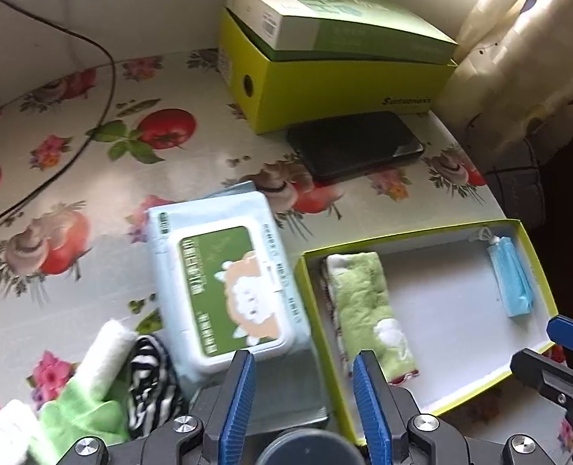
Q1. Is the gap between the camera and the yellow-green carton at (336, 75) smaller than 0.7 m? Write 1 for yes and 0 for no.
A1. 1

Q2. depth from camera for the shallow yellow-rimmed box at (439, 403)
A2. Depth: 0.241 m.

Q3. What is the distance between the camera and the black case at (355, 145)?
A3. Estimated at 0.366 m.

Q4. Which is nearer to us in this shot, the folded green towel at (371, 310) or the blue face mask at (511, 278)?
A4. Going with the folded green towel.

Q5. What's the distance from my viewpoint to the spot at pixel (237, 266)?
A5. 0.209 m from the camera.

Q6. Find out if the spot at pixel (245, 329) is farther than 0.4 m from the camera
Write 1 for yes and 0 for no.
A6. 0

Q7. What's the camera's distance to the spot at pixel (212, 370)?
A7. Somewhere near 0.176 m.

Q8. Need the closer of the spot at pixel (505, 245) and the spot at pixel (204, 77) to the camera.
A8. That would be the spot at pixel (505, 245).

